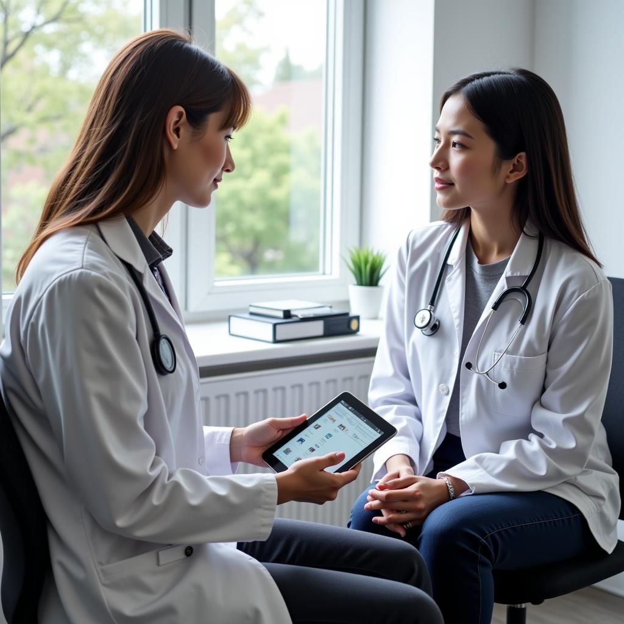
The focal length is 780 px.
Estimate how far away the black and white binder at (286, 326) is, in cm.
220.9
